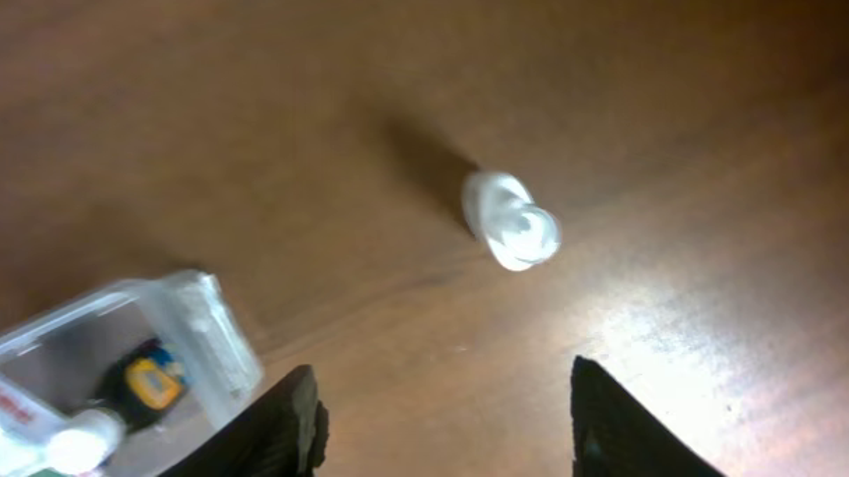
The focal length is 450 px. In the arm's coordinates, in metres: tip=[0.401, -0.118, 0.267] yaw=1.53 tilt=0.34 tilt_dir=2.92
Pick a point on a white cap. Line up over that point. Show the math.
White cap: pixel (81, 447)
Where the gripper would land: (407, 234)
Offset right in the image ≈ -0.188 m
Offset up in the image ≈ -0.109 m
Image right, in the arm's axes = (cos(yaw), sin(yaw)) = (cos(1.53), sin(1.53)) = (0.041, 0.999)
Image up, in the arm's axes = (-sin(yaw), cos(yaw)) = (-0.999, 0.041)
Move = offset right × image right + offset up × image up = -0.188 × (0.041, 0.999) + (-0.109) × (-0.999, 0.041) = (0.101, -0.192) m
Target = tip + move = (0.401, -0.118) + (0.101, -0.192) = (0.502, -0.310) m
Distance to move = √(0.101² + (-0.192)²) = 0.217 m
Lined up before moving (within 0.02 m)? 0.217 ≥ 0.02, so no
